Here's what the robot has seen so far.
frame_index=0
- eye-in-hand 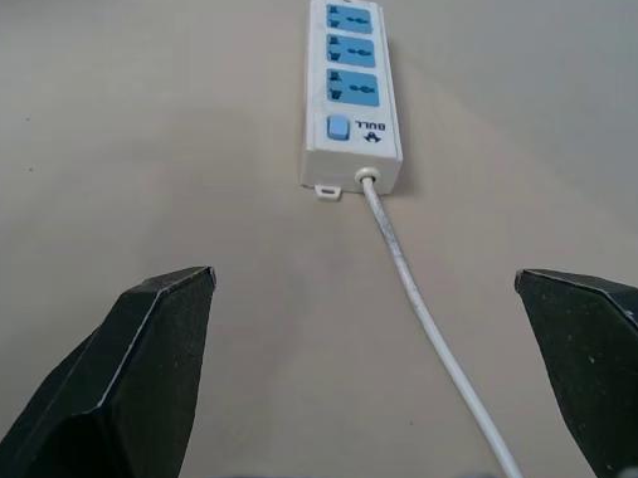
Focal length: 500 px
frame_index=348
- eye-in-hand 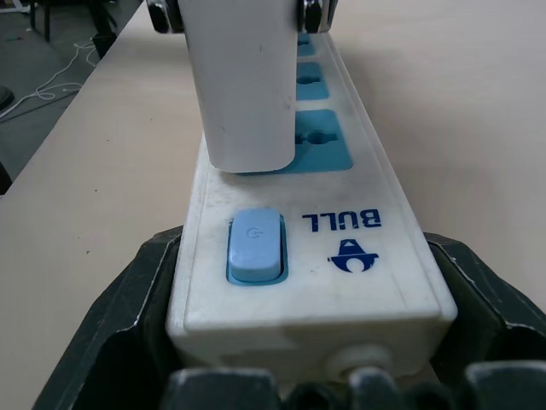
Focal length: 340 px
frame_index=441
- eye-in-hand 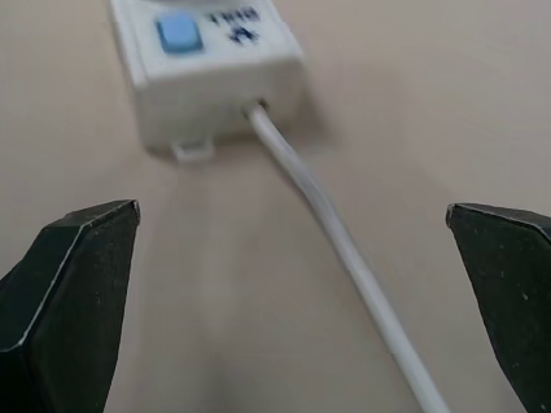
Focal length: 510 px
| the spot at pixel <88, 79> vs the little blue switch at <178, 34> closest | The little blue switch at <178, 34> |
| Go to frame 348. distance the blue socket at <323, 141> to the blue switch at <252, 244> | 1.9 inches |
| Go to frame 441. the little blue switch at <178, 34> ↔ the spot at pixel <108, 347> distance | 4.5 inches |
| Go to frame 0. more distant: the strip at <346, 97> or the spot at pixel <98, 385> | The strip at <346, 97> |
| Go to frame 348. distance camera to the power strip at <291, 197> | 3.2 inches |
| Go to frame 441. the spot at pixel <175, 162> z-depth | 7.3 inches |
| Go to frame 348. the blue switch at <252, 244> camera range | 2.7 inches |
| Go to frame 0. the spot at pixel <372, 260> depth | 11.6 inches |
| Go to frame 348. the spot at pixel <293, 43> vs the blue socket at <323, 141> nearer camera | The spot at pixel <293, 43> |
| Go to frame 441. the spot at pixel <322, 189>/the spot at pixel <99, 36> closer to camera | The spot at pixel <322, 189> |
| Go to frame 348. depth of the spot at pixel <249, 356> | 2.5 inches |
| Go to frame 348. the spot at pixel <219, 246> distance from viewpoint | 2.8 inches |
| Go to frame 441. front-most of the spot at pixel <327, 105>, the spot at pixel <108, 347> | The spot at pixel <108, 347> |
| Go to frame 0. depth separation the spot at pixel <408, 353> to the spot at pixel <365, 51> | 3.5 inches |
